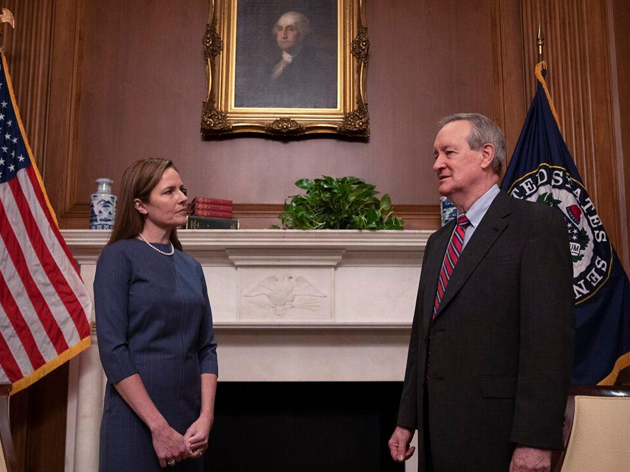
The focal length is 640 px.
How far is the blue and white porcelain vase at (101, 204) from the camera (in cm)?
322.1
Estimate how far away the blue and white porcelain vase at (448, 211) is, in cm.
327.1
